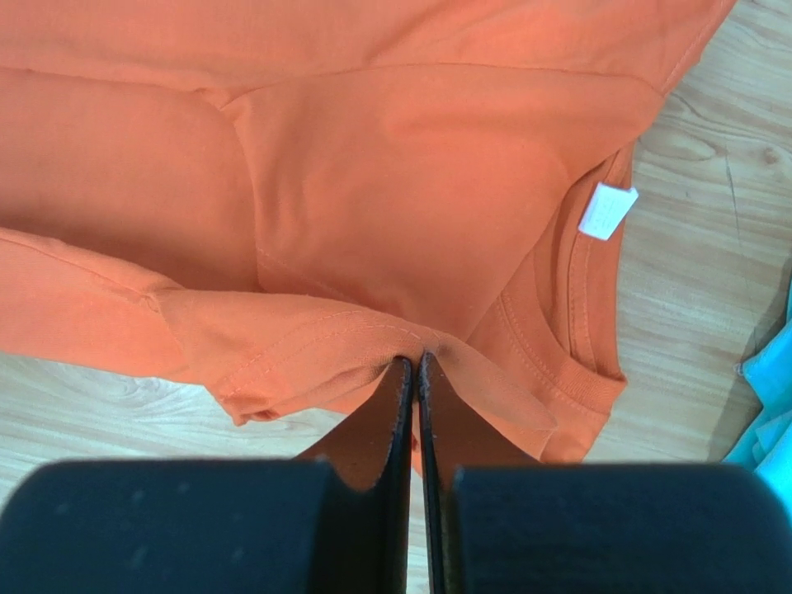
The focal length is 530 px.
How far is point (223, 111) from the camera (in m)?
0.262
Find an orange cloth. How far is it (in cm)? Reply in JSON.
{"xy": [246, 195], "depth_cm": 26.9}
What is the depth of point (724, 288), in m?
0.295
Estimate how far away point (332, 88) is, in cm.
25.9
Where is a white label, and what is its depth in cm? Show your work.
Position in the image: (612, 200)
Edges: (594, 237), (618, 189)
Apparent span = sqrt((618 - 594)^2 + (237 - 189)^2) = 54 px
Real span ≈ 2.5 cm
Depth = focal length * real span / apparent span = 530 * 2.5 / 54 = 24.5 cm
